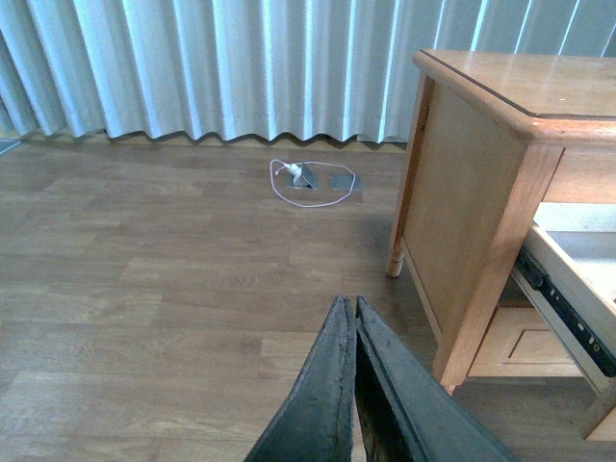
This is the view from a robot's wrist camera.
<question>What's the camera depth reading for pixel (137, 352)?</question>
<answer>About 76.5 cm</answer>
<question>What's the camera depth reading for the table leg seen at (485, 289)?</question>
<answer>About 48.0 cm</answer>
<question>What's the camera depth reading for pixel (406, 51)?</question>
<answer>About 157.7 cm</answer>
